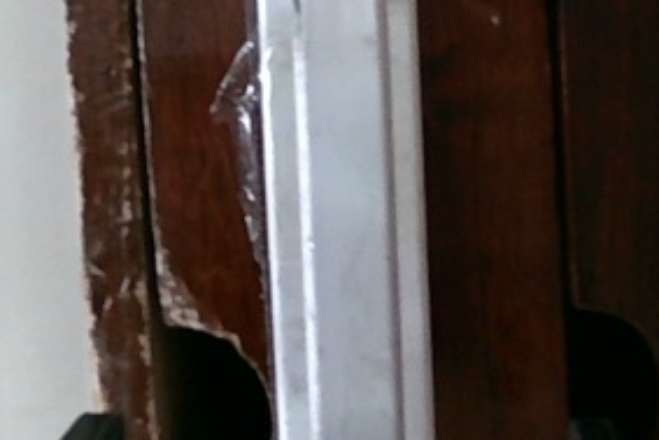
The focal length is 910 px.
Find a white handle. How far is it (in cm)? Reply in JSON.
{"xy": [343, 282], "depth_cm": 16.1}
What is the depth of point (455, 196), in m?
0.181
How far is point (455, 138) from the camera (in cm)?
18.1
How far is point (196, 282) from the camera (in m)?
0.177
